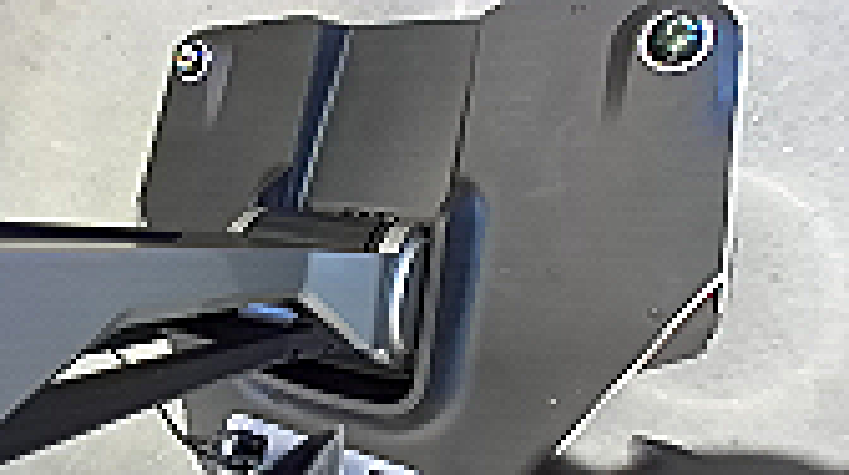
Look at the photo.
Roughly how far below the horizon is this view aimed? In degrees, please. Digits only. 71
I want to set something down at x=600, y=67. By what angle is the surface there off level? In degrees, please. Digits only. 8
